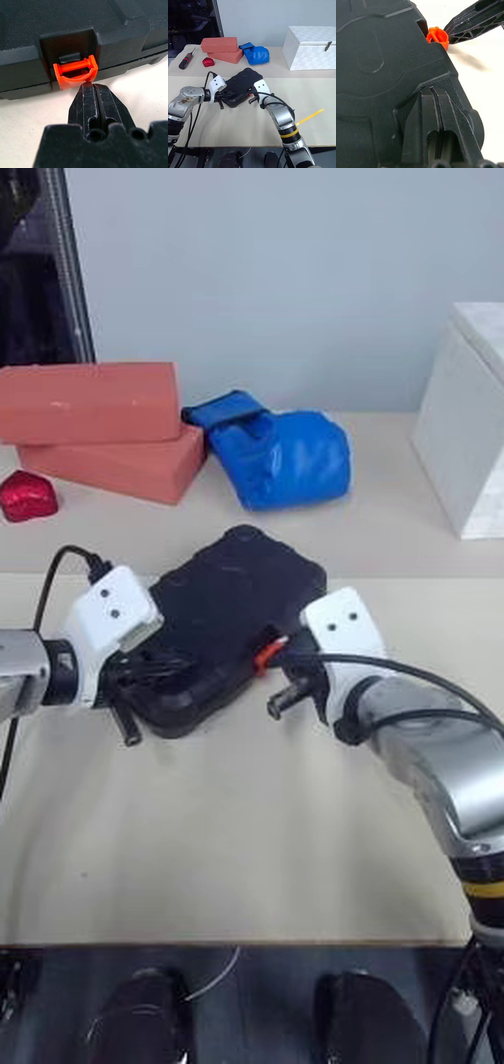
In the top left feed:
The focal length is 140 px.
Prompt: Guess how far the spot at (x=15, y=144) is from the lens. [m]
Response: 0.114 m.

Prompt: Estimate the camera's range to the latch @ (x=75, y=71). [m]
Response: 0.105 m.

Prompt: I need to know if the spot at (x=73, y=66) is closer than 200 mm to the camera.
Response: Yes.

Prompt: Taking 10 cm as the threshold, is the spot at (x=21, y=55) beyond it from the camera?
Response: No.

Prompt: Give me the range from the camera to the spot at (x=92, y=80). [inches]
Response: 4.2 in.

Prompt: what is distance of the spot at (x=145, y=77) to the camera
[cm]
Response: 14.7 cm.

